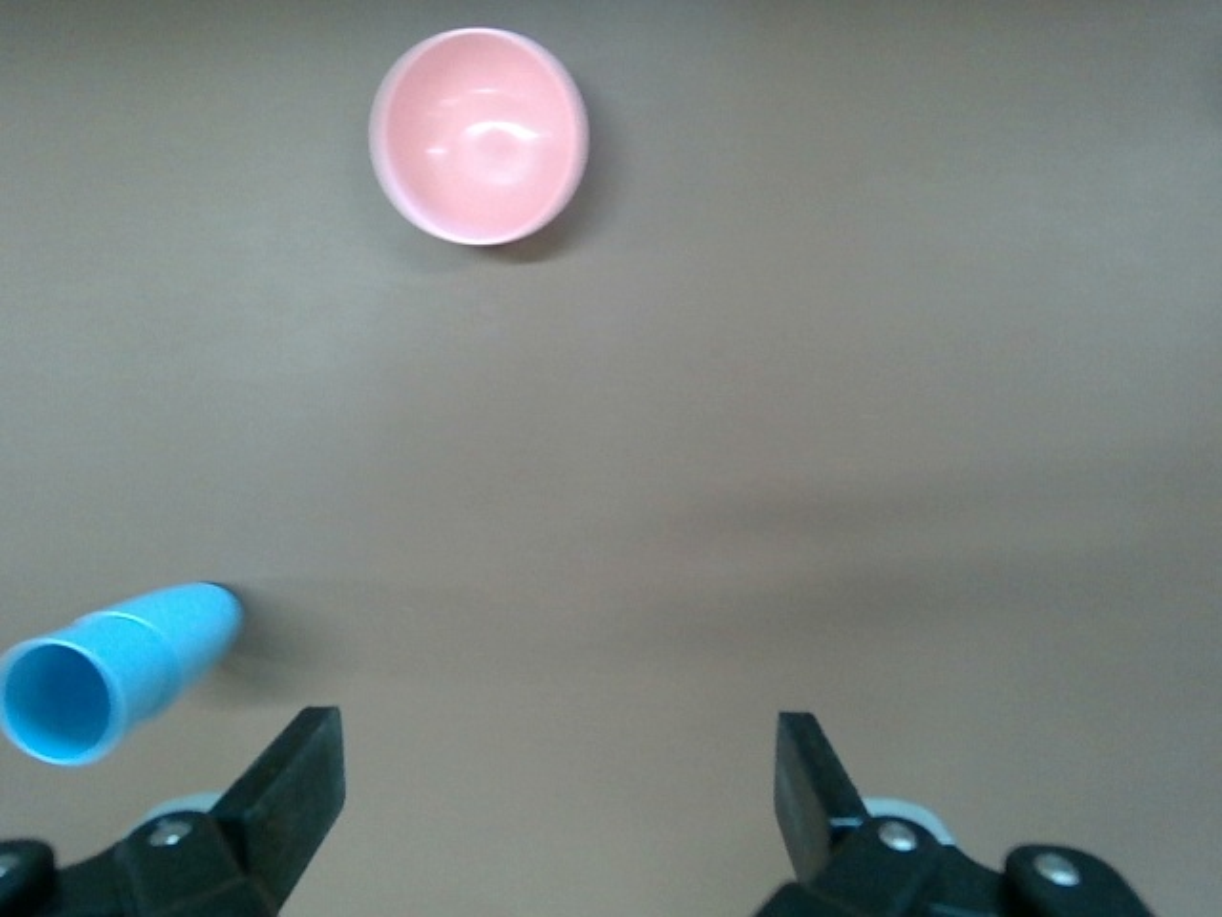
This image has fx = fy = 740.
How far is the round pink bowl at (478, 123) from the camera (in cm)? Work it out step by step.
Real span ~ 14.1 cm
Edge pixels: (371, 136), (587, 136)
Apparent span = 587 - 371 = 216 px
Depth = focal length * real span / apparent span = 740 * 14.1 / 216 = 48.3 cm
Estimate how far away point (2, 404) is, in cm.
56.6
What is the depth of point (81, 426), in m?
0.568
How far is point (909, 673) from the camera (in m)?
0.581
